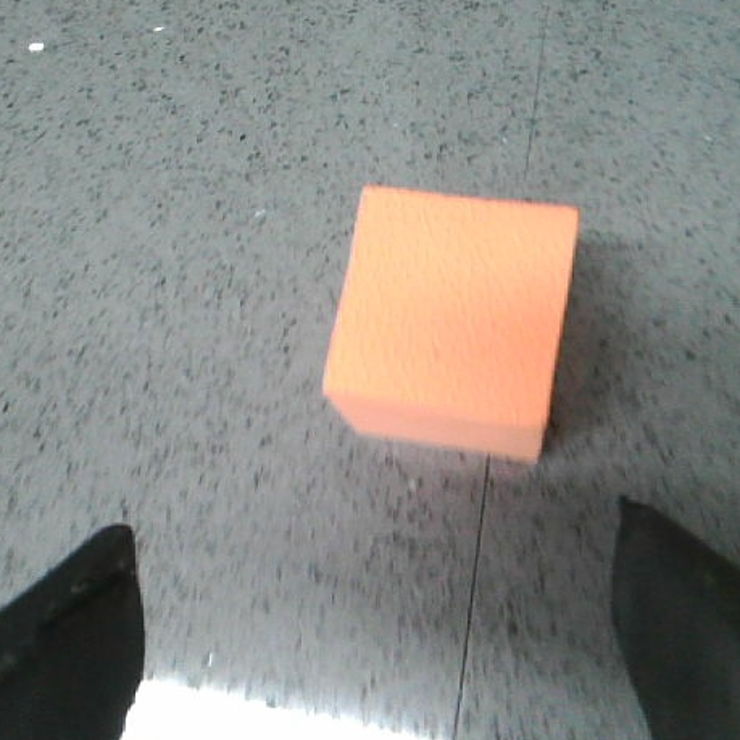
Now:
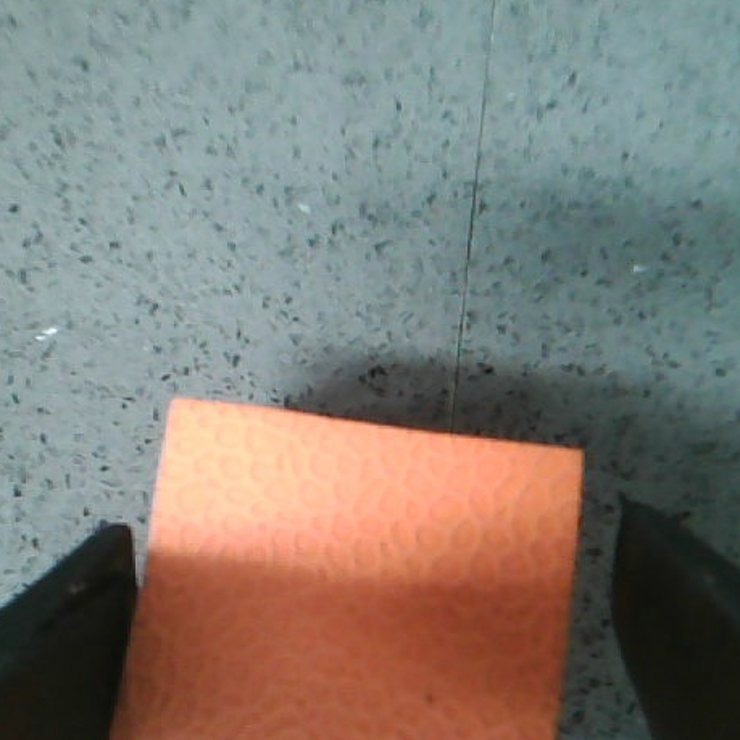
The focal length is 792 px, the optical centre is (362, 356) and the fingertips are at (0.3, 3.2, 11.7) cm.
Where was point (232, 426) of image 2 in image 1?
[394, 202]
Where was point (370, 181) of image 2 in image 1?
[464, 118]
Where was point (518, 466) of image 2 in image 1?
[541, 224]
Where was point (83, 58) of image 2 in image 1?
[285, 47]
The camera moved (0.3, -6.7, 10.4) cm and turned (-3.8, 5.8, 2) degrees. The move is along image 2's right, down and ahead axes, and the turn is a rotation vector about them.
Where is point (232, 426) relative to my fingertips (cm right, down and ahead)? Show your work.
In image 1: (394, 202)
Lens distortion: small
With the camera's turn undone = (394, 202) rotated by (3.8, -5.8, -2) degrees = (307, 147)
Parallax in y = 147 − 426 = -279 px
Pixels from centre = 147 − 356 = -209 px
Depth = (focal length × move down − pixels from centre × move ahead) / parallax = (792 × (-6.7) − (-209) × 10.4) / (-279) = (-5306.4 − (-2173.6)) / (-279) = -3132.8 / (-279) = 11.2 cm
Right of the camera = (x − centre x) × depth / focal length = (232 − 362) × 11.2 / 792 = -1.8 cm
Down from the camera = (y − centre y) × depth / focal length = (426 − 356) × 11.2 / 792 = 1.0 cm
Offset = (right, down, depth) − fingertips = (-1.8, 1.0, 11.2) − (0.3, 3.2, 11.7) = (-2.1, -2.2, -0.5) cm
Between the fingers? no
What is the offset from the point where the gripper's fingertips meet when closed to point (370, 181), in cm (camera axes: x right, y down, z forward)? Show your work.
In image 1: (464, 118)
Lens distortion: small
With the camera's turn undone = (464, 118) rotated by (3.8, -5.8, -2) degrees = (375, 59)
Parallax in y = 59 − 181 = -122 px
Pixels from centre = 59 − 356 = -297 px
Depth = (focal length × move down − pixels from centre × move ahead) / parallax = (792 × (-6.7) − (-297) × 10.4) / (-122) = (-5306.4 − (-3088.8)) / (-122) = -2217.6 / (-122) = 18.2 cm
Right of the camera = (x − centre x) × depth / focal length = (370 − 362) × 18.2 / 792 = 0.2 cm
Down from the camera = (y − centre y) × depth / focal length = (181 − 356) × 18.2 / 792 = -4.0 cm
Offset = (right, down, depth) − fingertips = (0.2, -4.0, 18.2) − (0.3, 3.2, 11.7) = (-0.1, -7.2, 6.5) cm
Between the fingers? no
